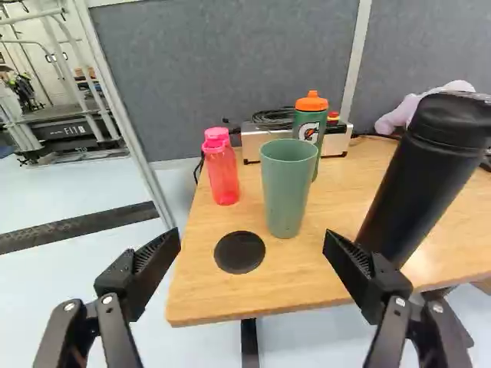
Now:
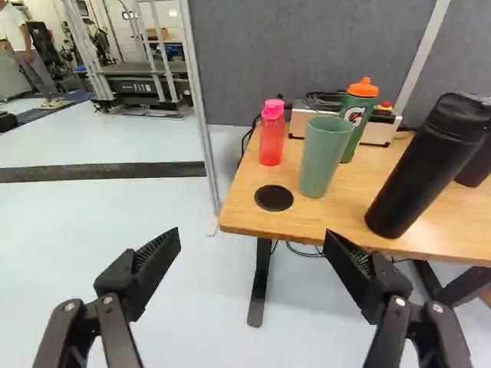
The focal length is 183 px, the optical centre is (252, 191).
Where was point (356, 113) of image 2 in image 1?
[311, 130]
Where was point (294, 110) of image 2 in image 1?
[243, 133]
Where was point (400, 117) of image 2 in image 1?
[351, 125]
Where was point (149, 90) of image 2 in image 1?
[83, 132]
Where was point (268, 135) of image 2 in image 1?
[217, 170]
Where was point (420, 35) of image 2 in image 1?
[349, 44]
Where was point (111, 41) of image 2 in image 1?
[36, 86]
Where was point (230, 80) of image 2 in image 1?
[166, 111]
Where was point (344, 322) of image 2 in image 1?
[350, 349]
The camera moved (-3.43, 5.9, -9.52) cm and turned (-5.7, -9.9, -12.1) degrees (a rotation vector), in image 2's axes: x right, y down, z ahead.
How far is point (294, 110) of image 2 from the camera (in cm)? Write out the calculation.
In image 1: (243, 133)
Lens distortion: small
Corrected for the turn = (243, 133) rotated by (5.7, 9.9, 12.1) degrees = (290, 114)
Parallax in x = 290 - 294 = -4 px, too small to triangulate
Depth ~ 62.9 cm
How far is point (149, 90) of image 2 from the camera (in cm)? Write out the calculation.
In image 1: (83, 132)
Lens distortion: small
Corrected for the turn = (83, 132) rotated by (5.7, 9.9, 12.1) degrees = (144, 91)
Parallax in x = 144 - 149 = -5 px, too small to triangulate
Depth ~ 265.2 cm
